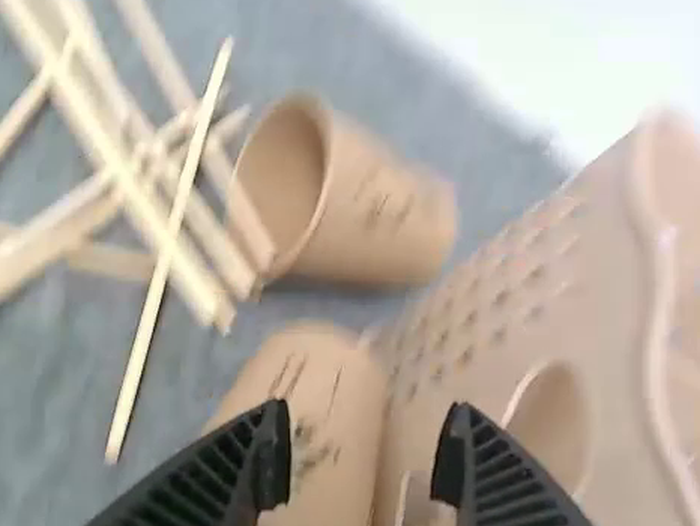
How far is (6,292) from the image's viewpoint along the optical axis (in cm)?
23.5

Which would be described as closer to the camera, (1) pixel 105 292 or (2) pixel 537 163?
(1) pixel 105 292

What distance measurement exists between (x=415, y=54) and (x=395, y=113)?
0.07 meters

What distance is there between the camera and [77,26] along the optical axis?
31.6 centimetres

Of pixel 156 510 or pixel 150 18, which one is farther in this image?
pixel 150 18

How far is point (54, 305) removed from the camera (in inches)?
9.52

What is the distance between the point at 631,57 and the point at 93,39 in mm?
332

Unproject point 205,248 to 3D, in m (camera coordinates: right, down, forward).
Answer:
(-0.061, -0.006, 0.288)

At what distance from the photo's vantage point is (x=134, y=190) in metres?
0.28

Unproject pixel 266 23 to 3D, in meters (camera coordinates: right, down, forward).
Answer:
(-0.047, -0.134, 0.390)

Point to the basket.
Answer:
[326,379]

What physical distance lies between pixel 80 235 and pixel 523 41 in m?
0.33

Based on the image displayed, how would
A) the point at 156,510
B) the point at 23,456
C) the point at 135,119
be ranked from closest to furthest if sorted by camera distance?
the point at 156,510
the point at 23,456
the point at 135,119

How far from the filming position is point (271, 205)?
317mm

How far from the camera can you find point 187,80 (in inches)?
13.17

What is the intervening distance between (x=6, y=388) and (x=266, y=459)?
0.14m

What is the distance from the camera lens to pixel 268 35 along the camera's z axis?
1.262ft

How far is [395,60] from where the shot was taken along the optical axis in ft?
1.44
